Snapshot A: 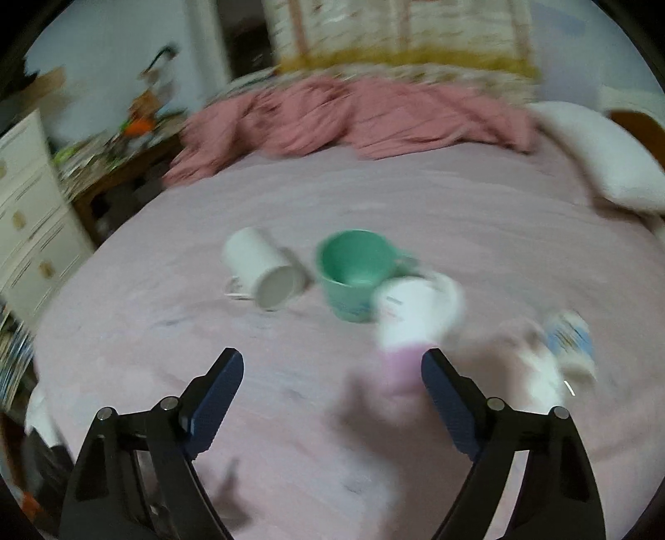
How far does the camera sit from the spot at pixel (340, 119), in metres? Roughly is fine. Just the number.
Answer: 0.79
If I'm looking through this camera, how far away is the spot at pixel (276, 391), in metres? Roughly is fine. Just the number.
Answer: 0.26
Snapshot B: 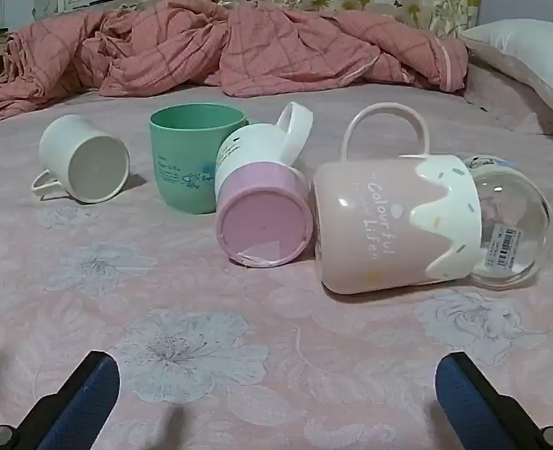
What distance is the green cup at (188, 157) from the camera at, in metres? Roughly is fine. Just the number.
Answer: 0.32
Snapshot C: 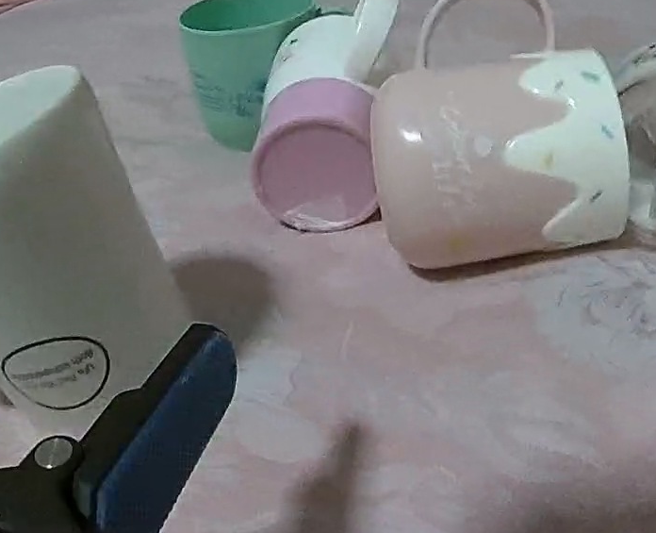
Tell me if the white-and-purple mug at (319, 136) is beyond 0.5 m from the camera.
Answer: nope
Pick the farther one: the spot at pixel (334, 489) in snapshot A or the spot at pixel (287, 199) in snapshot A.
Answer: spot at pixel (287, 199) in snapshot A
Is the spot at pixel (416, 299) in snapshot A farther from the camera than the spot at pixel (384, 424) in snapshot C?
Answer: yep
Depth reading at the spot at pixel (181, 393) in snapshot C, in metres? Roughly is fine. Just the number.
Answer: 0.10
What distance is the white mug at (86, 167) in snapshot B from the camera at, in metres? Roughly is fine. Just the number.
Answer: 0.34
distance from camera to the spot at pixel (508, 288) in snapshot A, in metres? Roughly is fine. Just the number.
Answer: 0.31
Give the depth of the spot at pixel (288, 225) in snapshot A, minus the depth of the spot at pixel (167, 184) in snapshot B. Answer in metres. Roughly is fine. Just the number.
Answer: 0.16
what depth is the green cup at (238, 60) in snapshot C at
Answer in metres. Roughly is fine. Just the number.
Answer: 0.33
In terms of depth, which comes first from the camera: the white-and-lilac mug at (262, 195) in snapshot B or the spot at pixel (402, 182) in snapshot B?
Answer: spot at pixel (402, 182) in snapshot B
